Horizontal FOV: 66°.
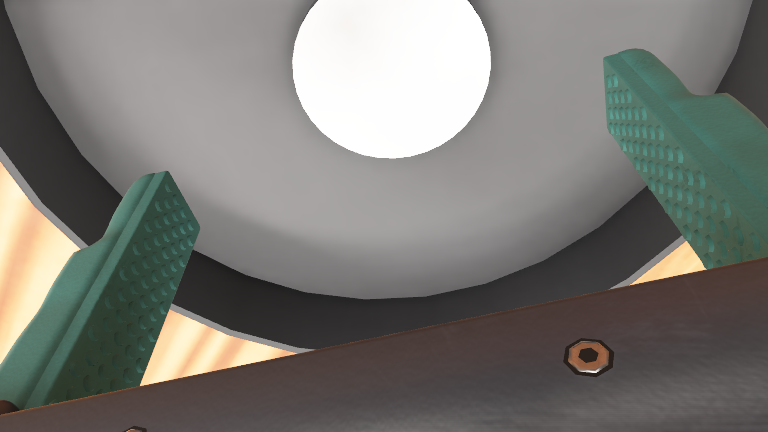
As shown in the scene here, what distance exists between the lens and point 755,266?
6.2cm

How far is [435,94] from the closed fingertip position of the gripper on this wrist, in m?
0.10

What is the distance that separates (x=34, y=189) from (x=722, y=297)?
0.794 ft

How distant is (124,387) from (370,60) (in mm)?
160

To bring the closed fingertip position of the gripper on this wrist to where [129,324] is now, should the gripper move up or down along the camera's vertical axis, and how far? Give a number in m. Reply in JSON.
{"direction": "down", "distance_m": 0.040}

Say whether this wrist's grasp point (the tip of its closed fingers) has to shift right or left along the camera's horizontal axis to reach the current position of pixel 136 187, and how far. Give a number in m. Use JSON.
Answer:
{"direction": "left", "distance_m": 0.062}

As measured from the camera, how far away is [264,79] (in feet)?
0.81

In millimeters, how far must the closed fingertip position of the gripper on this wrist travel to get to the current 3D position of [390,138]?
106

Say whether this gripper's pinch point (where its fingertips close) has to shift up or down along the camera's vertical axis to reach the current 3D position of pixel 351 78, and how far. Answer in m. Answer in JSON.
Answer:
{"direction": "up", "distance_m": 0.039}

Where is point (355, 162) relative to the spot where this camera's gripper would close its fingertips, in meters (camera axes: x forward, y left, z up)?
(0.121, 0.013, 0.008)

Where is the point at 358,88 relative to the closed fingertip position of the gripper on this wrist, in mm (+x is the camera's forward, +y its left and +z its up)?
(91, 11, 35)

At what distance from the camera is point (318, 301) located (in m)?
0.31

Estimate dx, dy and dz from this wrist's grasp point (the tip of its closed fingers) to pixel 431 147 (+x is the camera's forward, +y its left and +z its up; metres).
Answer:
(0.108, -0.021, 0.013)

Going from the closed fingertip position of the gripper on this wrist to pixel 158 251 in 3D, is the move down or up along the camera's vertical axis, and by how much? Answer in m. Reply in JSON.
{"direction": "down", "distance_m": 0.026}

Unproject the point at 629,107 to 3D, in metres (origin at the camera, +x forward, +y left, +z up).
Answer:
(0.127, -0.053, 0.023)

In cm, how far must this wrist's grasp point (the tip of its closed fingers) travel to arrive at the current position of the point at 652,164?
6.3

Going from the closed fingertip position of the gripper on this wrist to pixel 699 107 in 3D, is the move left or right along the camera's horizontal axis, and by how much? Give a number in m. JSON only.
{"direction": "right", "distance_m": 0.058}

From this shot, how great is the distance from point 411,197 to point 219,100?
0.10 meters

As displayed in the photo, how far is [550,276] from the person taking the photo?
29.6 centimetres

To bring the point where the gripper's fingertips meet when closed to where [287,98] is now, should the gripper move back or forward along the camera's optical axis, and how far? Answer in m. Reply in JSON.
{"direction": "forward", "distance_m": 0.102}
